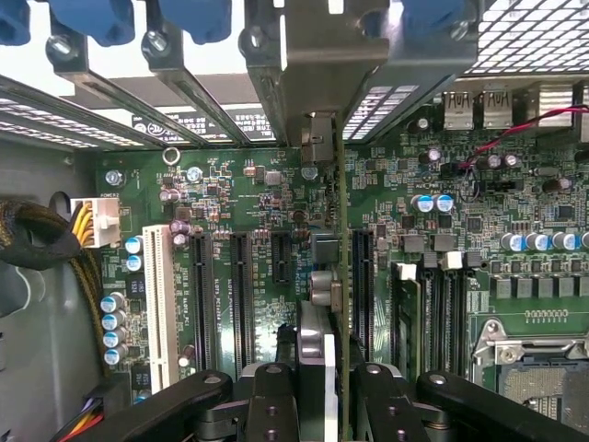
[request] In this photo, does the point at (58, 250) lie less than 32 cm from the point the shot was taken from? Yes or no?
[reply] Yes
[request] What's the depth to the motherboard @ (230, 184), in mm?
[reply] Roughly 184 mm
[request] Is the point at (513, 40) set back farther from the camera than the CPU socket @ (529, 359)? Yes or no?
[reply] No
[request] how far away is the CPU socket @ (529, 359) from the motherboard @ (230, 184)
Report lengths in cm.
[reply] Roughly 17.8 cm
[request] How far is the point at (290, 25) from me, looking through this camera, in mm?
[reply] Roughly 70 mm
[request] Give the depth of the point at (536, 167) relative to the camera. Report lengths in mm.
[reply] Roughly 180 mm
